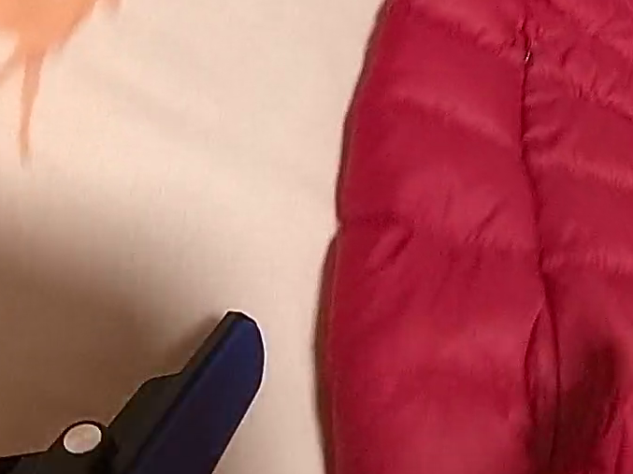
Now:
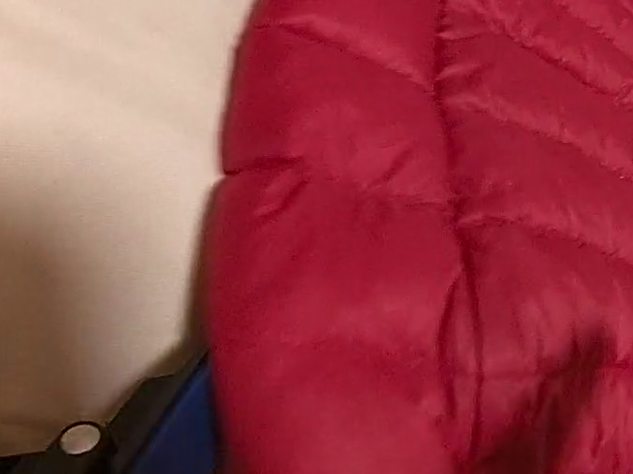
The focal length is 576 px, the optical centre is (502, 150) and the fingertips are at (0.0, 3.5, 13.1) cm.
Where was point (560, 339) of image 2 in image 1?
[630, 366]
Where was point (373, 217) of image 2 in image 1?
[468, 264]
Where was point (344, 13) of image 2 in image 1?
[439, 87]
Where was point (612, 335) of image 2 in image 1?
out of view
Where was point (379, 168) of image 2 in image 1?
[473, 222]
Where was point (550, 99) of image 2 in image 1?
[624, 153]
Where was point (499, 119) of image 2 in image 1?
[578, 174]
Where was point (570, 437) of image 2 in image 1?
out of view
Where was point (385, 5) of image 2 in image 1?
[475, 77]
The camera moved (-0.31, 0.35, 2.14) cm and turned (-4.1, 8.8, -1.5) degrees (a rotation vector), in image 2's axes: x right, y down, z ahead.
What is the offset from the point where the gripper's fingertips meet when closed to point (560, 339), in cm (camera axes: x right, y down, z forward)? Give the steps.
Same point in image 1: (630, 366)
Lens distortion: too large to triangulate
Estimated depth ≈ 12.5 cm
Right of the camera ≈ 1.3 cm
Down from the camera ≈ 4.3 cm
Offset = (right, down, depth) − fingertips = (1.3, 4.3, 12.5) − (0.0, 3.5, 13.1) = (1.3, 0.8, -0.6) cm
Would closing now pinch that exact spot? yes
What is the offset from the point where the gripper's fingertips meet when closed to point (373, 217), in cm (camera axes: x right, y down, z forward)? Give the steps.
Same point in image 1: (468, 264)
Lens distortion: small
With the camera's turn undone = (468, 264) rotated by (4.1, -8.8, 1.5) degrees = (376, 221)
Disparity in y = 221 − 217 = 4 px, too small to triangulate
Estimated depth ≈ 11.2 cm
Right of the camera = (x − centre x) × depth ÷ focal length = (373 − 502) × 11.2 ÷ 576 = -2.5 cm
Down from the camera = (y − centre y) × depth ÷ focal length = (217 − 150) × 11.2 ÷ 576 = 1.3 cm
Offset = (right, down, depth) − fingertips = (-2.5, 1.3, 11.2) − (0.0, 3.5, 13.1) = (-2.5, -2.2, -1.9) cm
Would closing now pinch that exact spot? no
